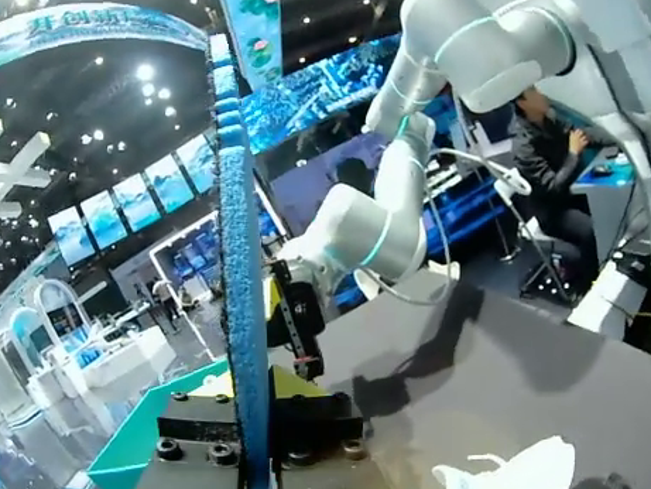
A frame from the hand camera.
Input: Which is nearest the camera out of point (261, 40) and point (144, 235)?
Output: point (261, 40)
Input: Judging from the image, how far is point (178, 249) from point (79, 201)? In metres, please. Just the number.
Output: 2.75
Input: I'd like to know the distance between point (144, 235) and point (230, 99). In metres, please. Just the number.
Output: 6.71
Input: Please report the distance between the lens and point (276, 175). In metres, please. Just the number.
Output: 2.87
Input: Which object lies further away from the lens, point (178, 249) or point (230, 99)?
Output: point (178, 249)
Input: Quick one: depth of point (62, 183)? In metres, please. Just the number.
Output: 4.42
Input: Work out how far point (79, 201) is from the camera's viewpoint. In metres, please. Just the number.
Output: 5.02
